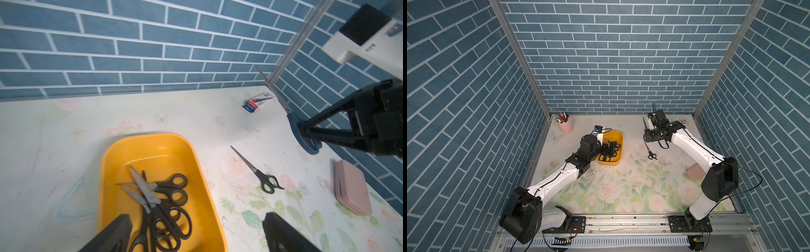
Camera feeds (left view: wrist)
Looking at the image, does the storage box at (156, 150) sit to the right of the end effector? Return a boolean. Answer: False
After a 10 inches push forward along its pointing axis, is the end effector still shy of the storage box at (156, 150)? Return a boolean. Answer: False
